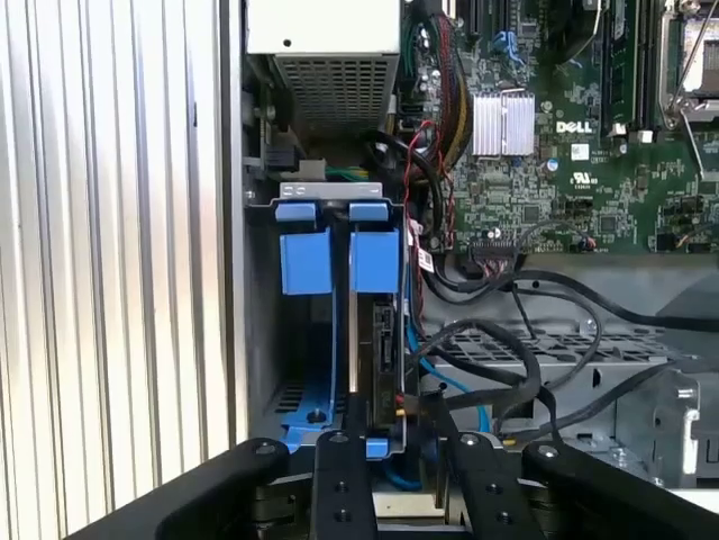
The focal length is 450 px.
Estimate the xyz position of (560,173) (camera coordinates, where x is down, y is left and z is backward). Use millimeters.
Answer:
(-75, -149, -327)

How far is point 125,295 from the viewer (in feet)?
1.13

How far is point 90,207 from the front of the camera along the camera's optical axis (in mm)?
340

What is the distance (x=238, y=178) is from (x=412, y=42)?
0.580ft

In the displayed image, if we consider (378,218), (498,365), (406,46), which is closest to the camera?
(378,218)

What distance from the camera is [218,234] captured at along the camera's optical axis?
1.128ft

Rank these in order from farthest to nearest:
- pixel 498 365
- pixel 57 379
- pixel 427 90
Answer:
1. pixel 57 379
2. pixel 427 90
3. pixel 498 365

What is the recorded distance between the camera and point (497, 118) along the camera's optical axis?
317mm

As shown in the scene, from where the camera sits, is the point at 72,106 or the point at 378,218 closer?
the point at 378,218

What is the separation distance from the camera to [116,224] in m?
0.34

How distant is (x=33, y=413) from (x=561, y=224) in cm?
43.4

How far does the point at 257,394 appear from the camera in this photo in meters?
0.22

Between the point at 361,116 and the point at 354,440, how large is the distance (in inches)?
7.98

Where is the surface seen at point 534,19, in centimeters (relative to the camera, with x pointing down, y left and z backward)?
(-18.4, -12.6, -31.7)

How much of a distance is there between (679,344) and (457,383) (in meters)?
0.16

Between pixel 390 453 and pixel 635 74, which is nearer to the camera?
pixel 390 453

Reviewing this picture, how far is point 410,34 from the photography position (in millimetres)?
281

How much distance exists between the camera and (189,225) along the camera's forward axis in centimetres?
34.2

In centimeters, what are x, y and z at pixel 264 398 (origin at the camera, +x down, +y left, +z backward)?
(6.4, 4.9, -23.3)

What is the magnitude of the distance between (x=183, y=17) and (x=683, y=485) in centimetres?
42.5

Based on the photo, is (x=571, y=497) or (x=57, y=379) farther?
(x=57, y=379)

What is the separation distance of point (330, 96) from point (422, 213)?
98mm

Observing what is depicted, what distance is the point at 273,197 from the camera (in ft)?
0.68
